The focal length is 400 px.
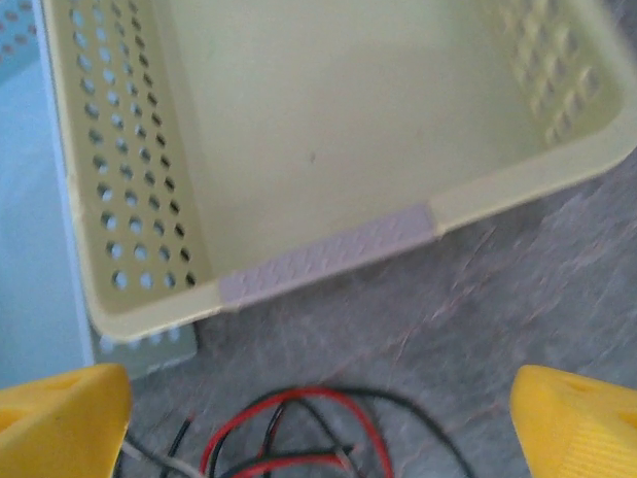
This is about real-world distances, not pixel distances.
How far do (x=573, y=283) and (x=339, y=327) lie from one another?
0.373 ft

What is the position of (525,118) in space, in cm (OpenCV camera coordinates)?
(9.8, -5.7, 18.8)

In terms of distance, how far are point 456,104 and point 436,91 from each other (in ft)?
0.042

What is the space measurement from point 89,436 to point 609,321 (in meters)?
0.196

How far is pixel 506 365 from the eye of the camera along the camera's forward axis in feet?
0.610

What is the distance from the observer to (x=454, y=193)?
0.121m

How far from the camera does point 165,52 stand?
0.279 m

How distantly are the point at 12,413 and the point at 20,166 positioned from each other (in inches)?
12.86

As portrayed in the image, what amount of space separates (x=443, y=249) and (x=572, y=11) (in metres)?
0.112

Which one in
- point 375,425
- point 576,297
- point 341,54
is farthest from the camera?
point 341,54

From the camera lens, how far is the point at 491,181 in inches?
4.64

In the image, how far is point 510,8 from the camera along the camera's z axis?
162 mm

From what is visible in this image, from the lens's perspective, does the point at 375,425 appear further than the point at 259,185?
No

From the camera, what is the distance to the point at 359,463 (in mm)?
205

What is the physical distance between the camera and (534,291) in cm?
18.5

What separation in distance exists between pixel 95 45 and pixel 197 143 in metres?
0.076

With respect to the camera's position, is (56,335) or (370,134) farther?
(56,335)

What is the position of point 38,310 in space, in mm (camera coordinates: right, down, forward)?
(-207, 53, 297)

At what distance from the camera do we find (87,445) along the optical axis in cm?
7.9

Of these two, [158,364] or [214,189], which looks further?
[214,189]

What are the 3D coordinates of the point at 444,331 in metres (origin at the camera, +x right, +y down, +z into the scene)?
(0.062, 0.045, 0.197)

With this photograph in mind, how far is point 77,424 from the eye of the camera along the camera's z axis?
7.6 cm

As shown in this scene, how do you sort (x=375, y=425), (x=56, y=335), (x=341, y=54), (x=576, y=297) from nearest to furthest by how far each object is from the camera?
1. (x=576, y=297)
2. (x=375, y=425)
3. (x=341, y=54)
4. (x=56, y=335)
